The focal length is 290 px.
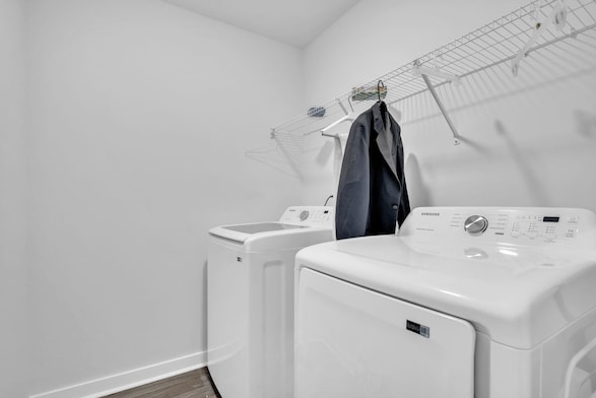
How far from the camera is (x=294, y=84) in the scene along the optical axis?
101 inches

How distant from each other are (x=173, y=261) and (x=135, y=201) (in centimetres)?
46

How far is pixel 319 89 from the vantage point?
7.88 ft

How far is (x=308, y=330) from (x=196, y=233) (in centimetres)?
137

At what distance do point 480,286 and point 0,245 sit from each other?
177cm

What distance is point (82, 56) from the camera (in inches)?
69.1

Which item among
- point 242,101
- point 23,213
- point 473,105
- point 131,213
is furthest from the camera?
point 242,101

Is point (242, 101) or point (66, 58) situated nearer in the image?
point (66, 58)

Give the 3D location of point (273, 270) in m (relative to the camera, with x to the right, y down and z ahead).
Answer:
(-0.12, 0.35, 1.39)

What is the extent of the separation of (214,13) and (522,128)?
6.87 ft

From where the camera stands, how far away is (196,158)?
2.09m

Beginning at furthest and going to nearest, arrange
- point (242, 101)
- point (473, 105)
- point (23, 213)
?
point (242, 101) → point (23, 213) → point (473, 105)

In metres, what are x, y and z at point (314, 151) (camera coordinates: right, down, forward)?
(0.14, -0.39, 2.41)

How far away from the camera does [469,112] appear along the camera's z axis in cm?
133

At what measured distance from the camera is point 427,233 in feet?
4.02

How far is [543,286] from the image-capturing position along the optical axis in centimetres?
52

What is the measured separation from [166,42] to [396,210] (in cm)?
189

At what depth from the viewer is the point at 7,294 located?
1.33 metres

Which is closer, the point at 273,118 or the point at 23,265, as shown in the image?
the point at 23,265

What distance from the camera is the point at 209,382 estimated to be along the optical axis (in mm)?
1847

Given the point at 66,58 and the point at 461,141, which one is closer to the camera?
the point at 461,141

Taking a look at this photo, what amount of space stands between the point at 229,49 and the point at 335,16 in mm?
836

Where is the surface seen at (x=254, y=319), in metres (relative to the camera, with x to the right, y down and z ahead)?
(-0.20, 0.56, 1.33)
